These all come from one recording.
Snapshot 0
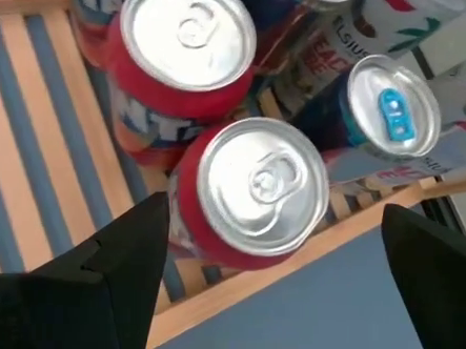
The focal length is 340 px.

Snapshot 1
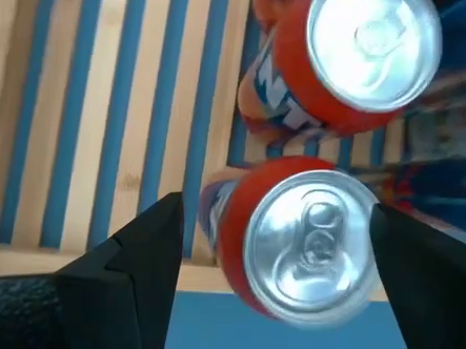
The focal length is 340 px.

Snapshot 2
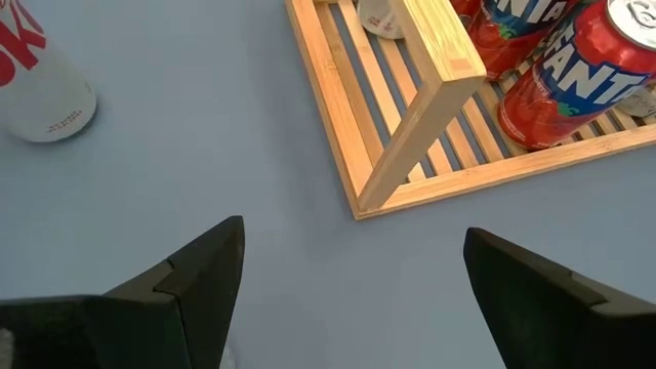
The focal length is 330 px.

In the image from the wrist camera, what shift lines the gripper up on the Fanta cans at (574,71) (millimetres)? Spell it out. right: one hundred fifty-four millimetres / up: fifty millimetres
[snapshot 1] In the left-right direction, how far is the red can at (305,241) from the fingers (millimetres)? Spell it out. right: five millimetres
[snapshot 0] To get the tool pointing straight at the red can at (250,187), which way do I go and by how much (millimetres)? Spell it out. left: twelve millimetres / up: zero millimetres
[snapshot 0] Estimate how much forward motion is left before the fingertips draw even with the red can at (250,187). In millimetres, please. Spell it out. twenty-two millimetres
